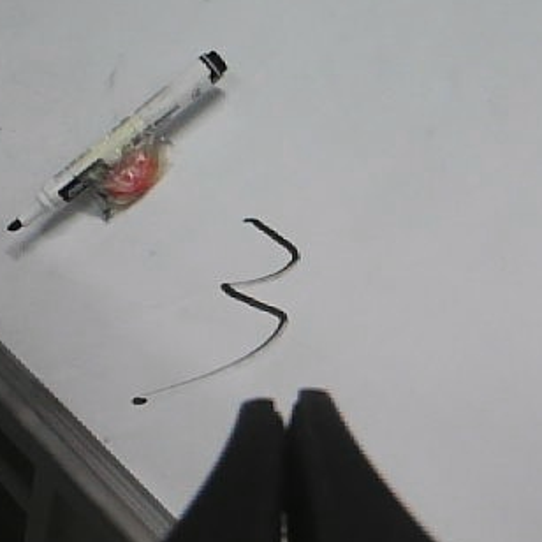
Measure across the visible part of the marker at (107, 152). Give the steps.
True size ≈ 14.5 cm
Opposite edges: (11, 231), (221, 60)
Size in pixels = √((221 - 11)² + (231 - 60)²) = 271 px
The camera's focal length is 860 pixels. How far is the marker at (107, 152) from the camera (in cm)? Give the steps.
Distance from the camera = focal length × true size / size in pixels = 860 × 14.5 / 271 = 46.0 cm
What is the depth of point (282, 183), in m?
0.417
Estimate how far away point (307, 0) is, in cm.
46.9
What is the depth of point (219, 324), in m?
0.393
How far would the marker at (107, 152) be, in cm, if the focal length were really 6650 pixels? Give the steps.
Distance from the camera = focal length × true size / size in pixels = 6650 × 14.5 / 271 = 355.8 cm
